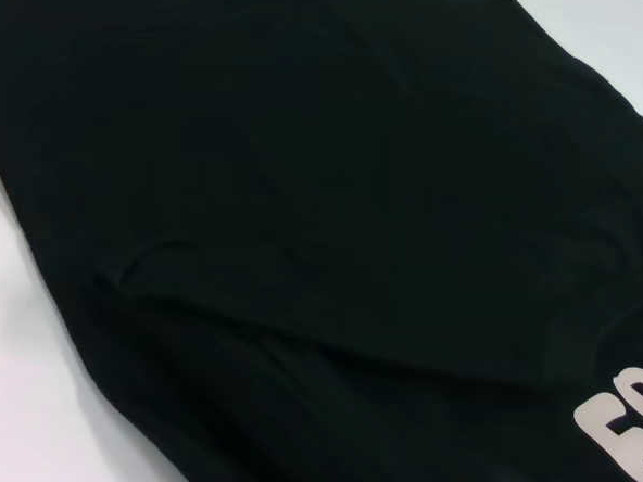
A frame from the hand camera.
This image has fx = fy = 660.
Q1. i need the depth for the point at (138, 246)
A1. 27.7 centimeters

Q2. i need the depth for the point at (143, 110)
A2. 34.6 centimeters

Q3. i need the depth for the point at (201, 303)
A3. 26.0 centimeters

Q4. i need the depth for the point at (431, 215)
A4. 37.0 centimeters

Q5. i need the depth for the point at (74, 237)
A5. 27.3 centimeters

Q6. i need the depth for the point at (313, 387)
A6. 25.3 centimeters

